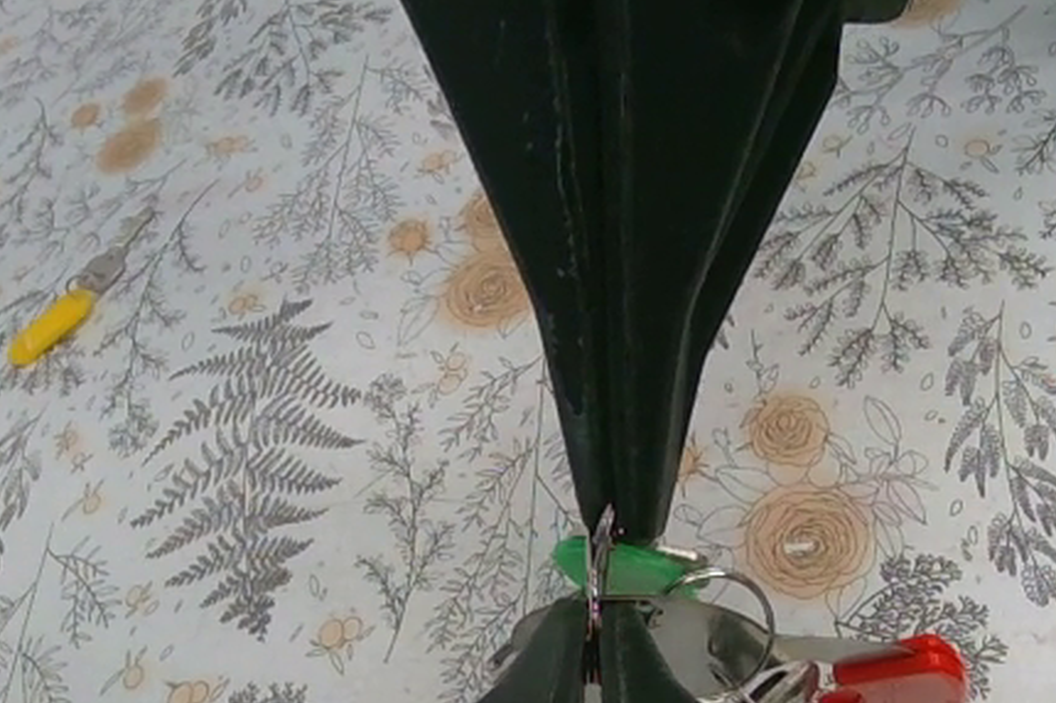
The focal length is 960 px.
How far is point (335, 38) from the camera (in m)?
0.50
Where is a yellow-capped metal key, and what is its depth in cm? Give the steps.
Pixel: (62, 315)
Opposite edges: (15, 364), (146, 227)
Size in pixels = sqrt((146 - 15)^2 + (364 - 227)^2) = 190 px
Real size: about 9.0 cm
Distance from the camera = focal length * real size / size in pixels = 960 * 9.0 / 190 = 45.5 cm
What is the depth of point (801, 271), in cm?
34.9
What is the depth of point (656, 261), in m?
0.11
